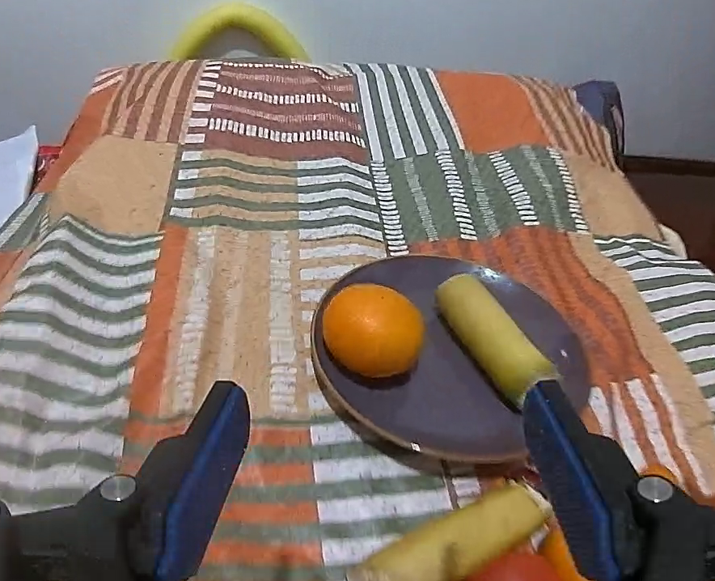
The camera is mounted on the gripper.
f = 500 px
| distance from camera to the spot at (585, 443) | 8.2 cm |
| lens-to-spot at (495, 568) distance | 20.2 cm |
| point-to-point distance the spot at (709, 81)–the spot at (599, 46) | 61.7 cm |
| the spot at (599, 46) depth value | 133.8 cm |
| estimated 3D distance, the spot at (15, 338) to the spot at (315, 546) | 23.2 cm |
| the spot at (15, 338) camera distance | 27.5 cm |
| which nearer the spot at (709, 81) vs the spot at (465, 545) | the spot at (465, 545) |
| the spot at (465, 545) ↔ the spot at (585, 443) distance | 16.9 cm |
